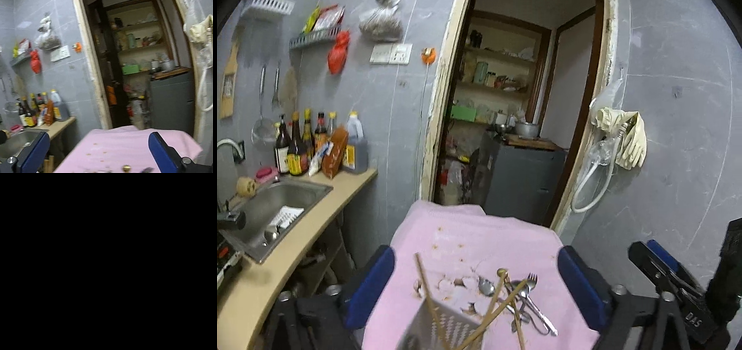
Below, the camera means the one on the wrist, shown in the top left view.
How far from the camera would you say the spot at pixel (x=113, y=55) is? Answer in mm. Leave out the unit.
1703
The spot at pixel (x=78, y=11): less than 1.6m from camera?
yes
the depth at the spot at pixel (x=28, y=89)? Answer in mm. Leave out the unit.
1070
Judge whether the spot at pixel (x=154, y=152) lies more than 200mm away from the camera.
no
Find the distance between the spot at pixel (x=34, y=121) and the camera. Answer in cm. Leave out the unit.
89.1
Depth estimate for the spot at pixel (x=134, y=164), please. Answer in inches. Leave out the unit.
14.5
